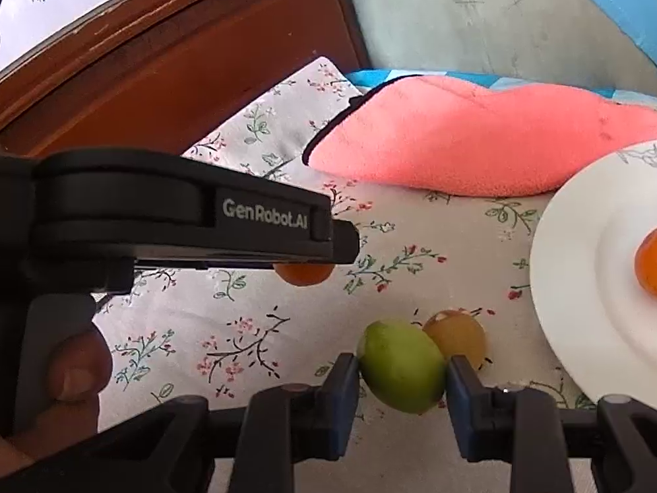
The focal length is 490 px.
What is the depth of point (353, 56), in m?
0.52
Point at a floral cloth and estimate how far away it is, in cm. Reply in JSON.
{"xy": [221, 335], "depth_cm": 26.1}
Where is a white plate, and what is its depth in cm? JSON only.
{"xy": [617, 341], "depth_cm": 18.7}
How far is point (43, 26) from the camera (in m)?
0.30
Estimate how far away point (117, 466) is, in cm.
6.0
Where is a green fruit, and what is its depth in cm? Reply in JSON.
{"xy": [404, 367], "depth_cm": 13.1}
